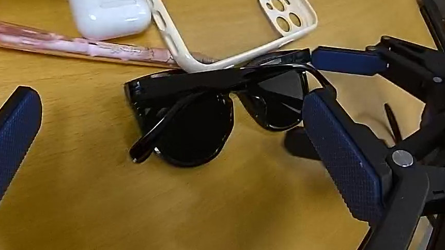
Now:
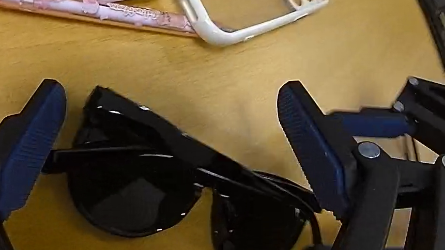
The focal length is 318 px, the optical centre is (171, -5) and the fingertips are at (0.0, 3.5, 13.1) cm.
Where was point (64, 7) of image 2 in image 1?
[58, 47]
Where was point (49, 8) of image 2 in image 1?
[45, 48]
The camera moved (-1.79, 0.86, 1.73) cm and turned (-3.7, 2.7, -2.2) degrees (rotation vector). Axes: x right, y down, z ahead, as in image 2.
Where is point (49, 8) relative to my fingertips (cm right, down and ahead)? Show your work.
Same point in image 1: (45, 48)
Lens distortion: too large to triangulate
Depth ≈ 12.9 cm
Right of the camera ≈ -5.2 cm
Down from the camera ≈ 0.5 cm
Offset = (right, down, depth) - fingertips = (-5.2, 0.5, 12.9) - (0.0, 3.5, 13.1) = (-5.2, -3.0, -0.2) cm
Between the fingers? no
